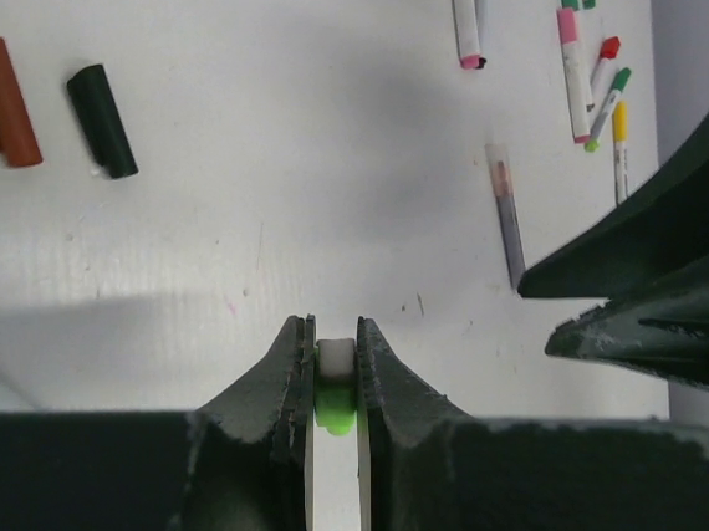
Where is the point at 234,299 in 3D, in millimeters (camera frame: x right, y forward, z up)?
(-55, 223, -16)

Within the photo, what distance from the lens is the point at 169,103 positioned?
0.673 ft

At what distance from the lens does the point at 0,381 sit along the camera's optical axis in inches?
6.36

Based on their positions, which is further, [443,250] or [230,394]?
[443,250]

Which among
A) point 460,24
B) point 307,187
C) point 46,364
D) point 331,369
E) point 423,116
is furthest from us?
point 460,24

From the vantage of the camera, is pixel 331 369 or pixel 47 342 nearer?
pixel 331 369

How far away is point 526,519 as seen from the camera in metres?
0.030

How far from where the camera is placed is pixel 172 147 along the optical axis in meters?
0.205

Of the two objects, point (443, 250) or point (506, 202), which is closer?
point (443, 250)

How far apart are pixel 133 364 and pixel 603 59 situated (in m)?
0.533

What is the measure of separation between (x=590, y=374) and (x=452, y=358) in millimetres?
228

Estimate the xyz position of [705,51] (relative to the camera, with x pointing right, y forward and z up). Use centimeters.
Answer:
(44.3, 62.7, 27.0)

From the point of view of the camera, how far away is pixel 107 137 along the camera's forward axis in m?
0.179

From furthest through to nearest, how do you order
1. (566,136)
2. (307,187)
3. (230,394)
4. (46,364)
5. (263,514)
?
(566,136) > (307,187) > (46,364) > (230,394) > (263,514)

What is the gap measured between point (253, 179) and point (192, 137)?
0.112 feet

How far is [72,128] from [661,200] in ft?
0.773

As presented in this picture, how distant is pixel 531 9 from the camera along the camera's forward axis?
0.421 m

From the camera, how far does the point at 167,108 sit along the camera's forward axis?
20.4 centimetres

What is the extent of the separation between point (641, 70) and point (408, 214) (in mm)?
478

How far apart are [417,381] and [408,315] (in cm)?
21.2

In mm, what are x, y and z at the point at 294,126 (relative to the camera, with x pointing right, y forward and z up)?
(-31, 249, 71)

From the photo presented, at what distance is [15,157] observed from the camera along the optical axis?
0.161 m

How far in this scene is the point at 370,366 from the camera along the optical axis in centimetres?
10.3
